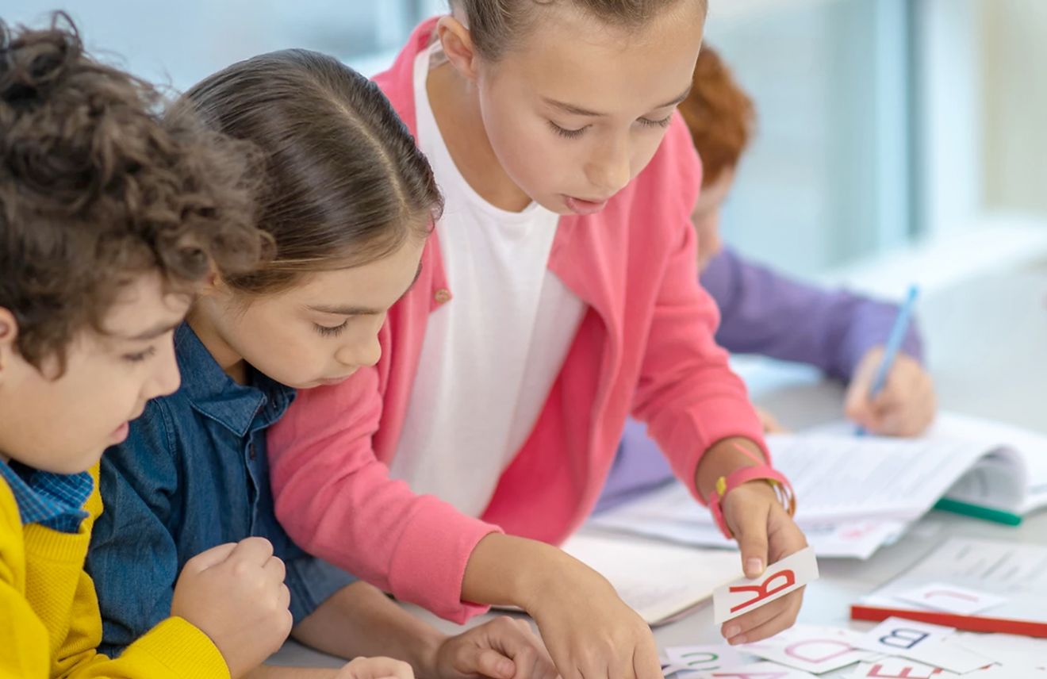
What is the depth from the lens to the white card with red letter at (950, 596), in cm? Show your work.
Edge pixels: (902, 590), (995, 606)
Actual size across the line of sight ≈ 6.4 cm
Size in pixels = √((995 − 902)² + (606 − 590)²) = 94 px
Focal length ≈ 2620 px
Distance from the camera = focal length × actual size ÷ size in pixels = 2620 × 6.4 ÷ 94 = 178.4 cm
